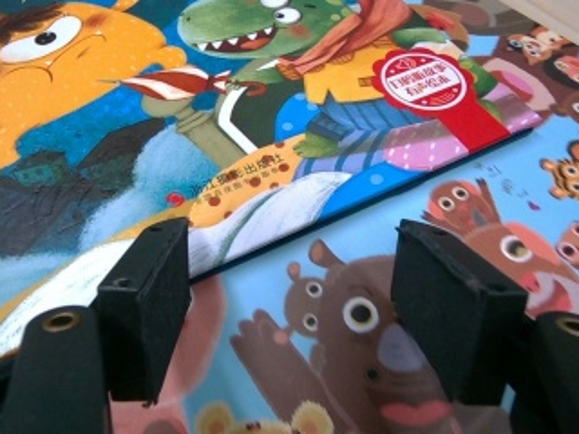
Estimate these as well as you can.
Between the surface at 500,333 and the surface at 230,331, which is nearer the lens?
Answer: the surface at 500,333
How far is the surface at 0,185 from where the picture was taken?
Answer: 10.7 centimeters
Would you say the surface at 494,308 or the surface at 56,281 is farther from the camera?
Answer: the surface at 56,281
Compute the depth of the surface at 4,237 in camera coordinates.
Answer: 9.5 centimeters
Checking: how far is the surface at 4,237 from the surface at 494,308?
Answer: 11.0 centimeters
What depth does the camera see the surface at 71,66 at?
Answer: 15.2 centimeters
